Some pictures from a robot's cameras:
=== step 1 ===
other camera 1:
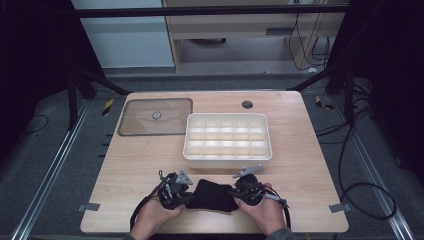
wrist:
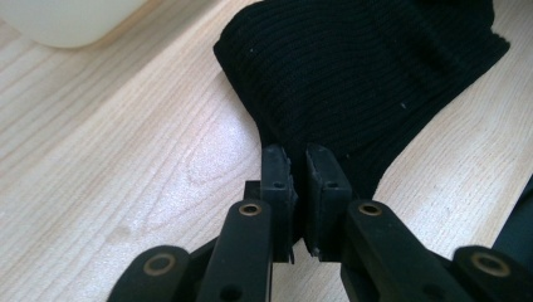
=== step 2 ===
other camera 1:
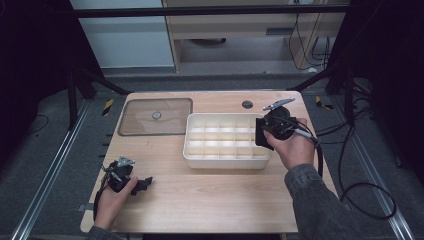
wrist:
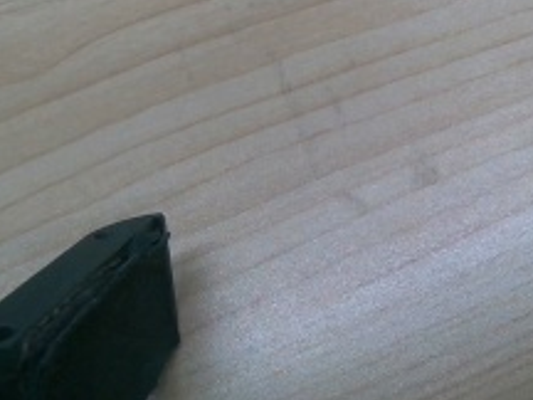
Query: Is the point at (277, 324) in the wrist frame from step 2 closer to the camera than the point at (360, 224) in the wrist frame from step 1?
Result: nope
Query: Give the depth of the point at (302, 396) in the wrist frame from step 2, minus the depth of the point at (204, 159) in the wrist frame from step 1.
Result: -1.2 inches
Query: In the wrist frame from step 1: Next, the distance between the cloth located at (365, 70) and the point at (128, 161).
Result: approximately 4.4 inches
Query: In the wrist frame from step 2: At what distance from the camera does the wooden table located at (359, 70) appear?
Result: approximately 4.7 inches
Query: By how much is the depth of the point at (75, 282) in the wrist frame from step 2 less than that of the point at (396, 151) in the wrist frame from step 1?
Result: 2.3 inches
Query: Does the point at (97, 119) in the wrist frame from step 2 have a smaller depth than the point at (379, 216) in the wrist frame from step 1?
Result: nope
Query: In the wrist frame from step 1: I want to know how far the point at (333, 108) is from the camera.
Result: approximately 4.1 inches
